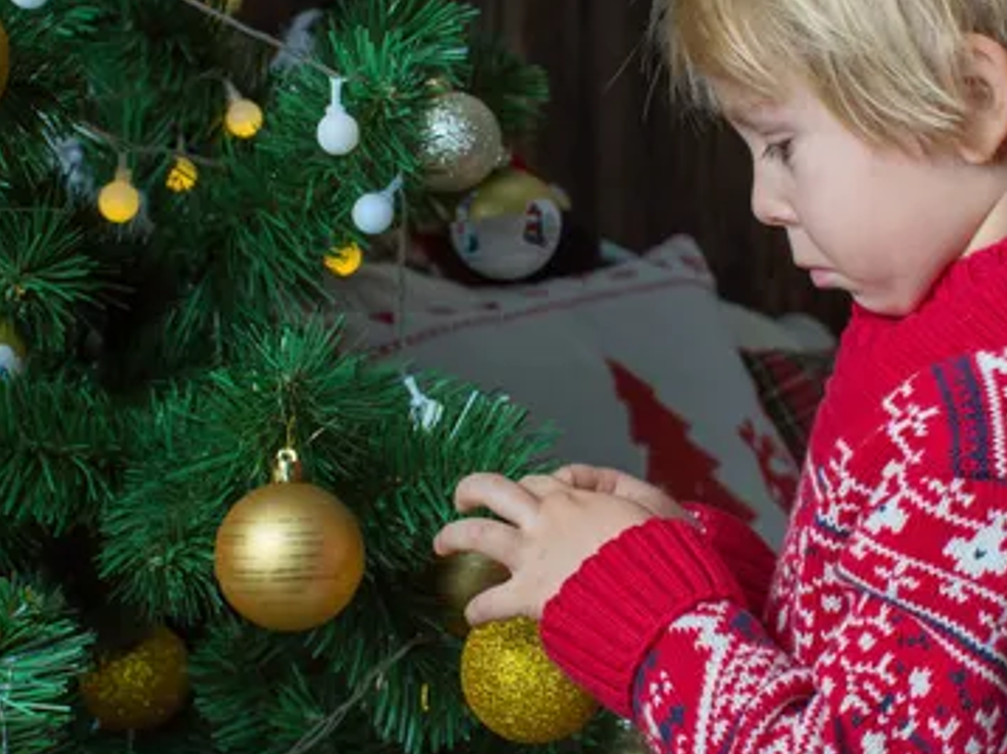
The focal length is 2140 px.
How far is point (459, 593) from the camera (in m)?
1.06
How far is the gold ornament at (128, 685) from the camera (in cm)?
116.4
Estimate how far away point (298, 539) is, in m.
0.97
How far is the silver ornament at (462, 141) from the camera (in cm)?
120.4
